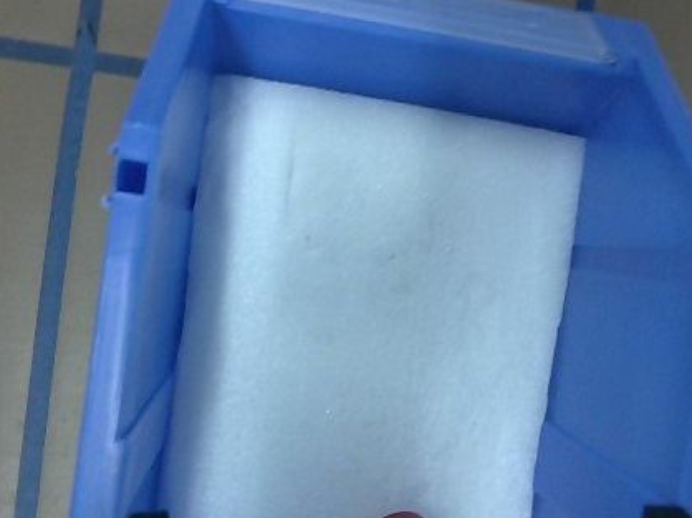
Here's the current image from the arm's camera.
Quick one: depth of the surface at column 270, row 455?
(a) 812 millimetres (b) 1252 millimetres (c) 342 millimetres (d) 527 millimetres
(c) 342 millimetres
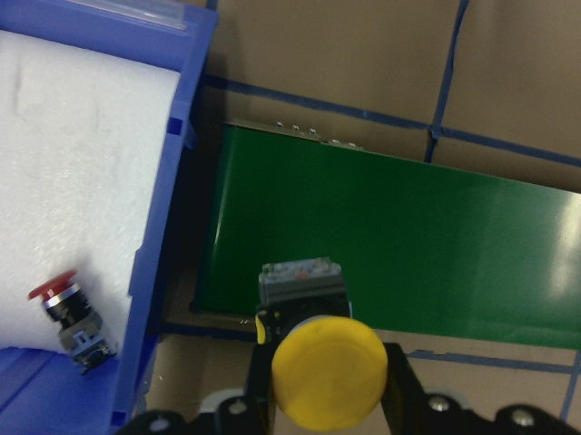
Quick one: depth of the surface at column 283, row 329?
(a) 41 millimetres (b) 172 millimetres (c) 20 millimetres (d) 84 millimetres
(b) 172 millimetres
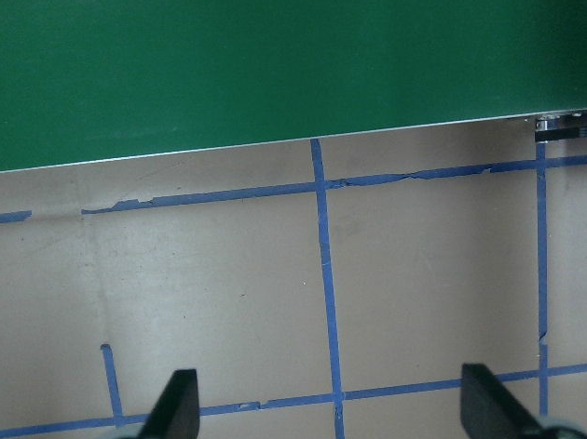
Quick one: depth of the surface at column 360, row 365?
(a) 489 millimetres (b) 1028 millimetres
(a) 489 millimetres
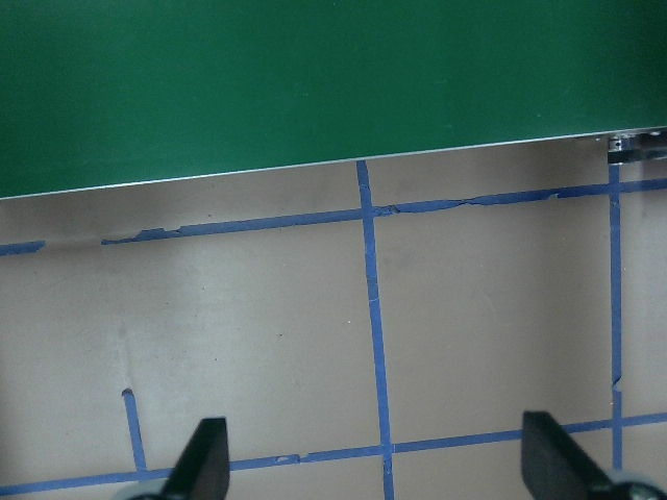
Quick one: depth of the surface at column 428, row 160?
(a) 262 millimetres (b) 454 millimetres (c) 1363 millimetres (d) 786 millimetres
(b) 454 millimetres
